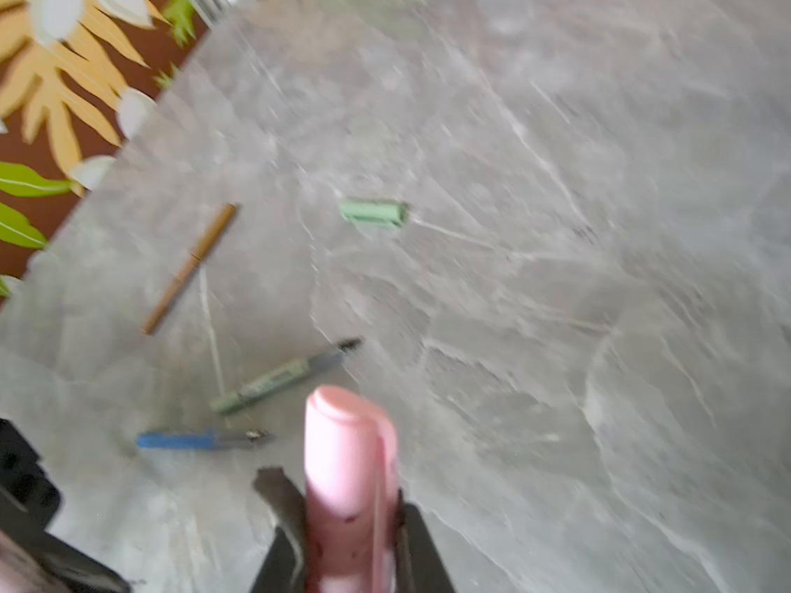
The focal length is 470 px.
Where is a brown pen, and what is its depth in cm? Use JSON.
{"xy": [190, 267], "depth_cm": 44.5}
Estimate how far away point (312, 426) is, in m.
0.084
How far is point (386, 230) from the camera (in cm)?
36.5
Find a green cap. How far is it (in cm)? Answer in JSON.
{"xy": [372, 211], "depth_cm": 36.8}
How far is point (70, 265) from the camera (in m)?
0.568
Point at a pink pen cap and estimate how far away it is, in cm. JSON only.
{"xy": [347, 500], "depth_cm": 8.2}
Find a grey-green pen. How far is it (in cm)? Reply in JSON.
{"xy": [281, 377], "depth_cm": 33.5}
